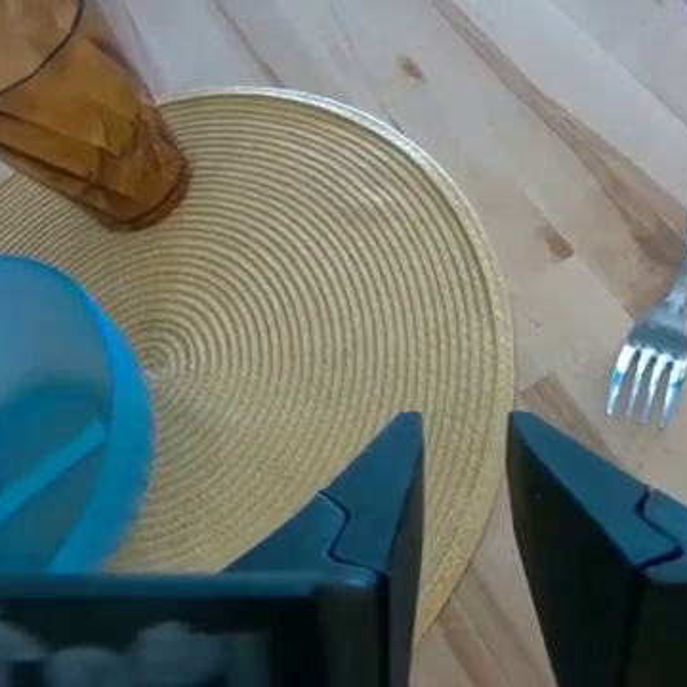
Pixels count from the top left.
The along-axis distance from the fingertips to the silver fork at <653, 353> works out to 0.157 m.
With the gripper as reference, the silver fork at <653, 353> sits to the right.
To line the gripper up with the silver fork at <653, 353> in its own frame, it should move 0.091 m to the right and 0.045 m down.
